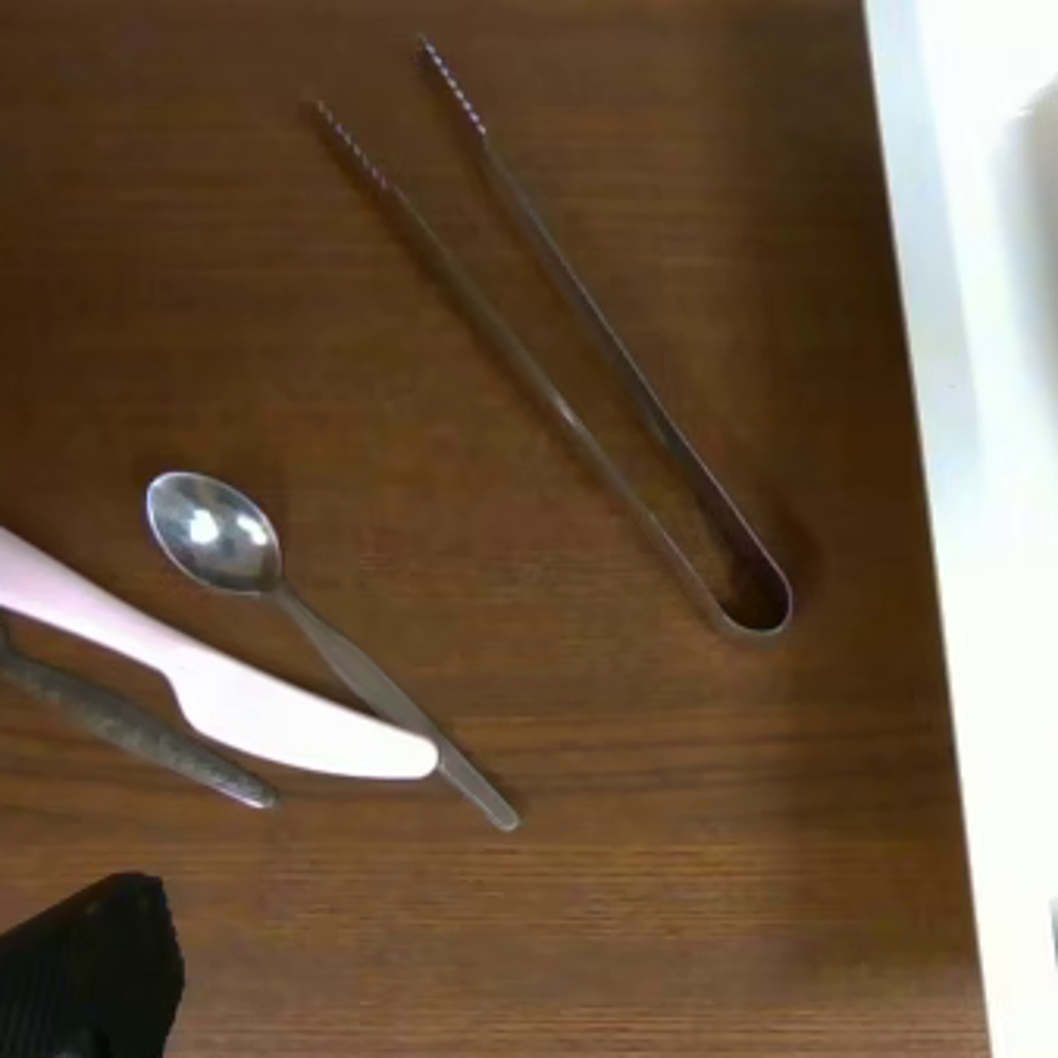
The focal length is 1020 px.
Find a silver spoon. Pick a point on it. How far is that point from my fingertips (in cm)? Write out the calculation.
Where the fingertips would meet: at (653, 926), depth ≈ 9.5 cm
Silver spoon: at (211, 527), depth ≈ 28.2 cm
Ahead = object depth - fingertip depth = 28.2 - 9.5 = 18.7 cm
Right of the fingertips ≈ -12.5 cm
Down from the fingertips ≈ -4.5 cm
Total distance = √(ahead² + right² + down²) = √(18.7² + (-12.5)² + (-4.5)²) = 22.9 cm
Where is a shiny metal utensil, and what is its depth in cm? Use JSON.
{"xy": [755, 621], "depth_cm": 29.9}
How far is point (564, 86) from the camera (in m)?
0.34
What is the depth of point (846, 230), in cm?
32.9
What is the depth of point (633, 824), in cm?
28.6
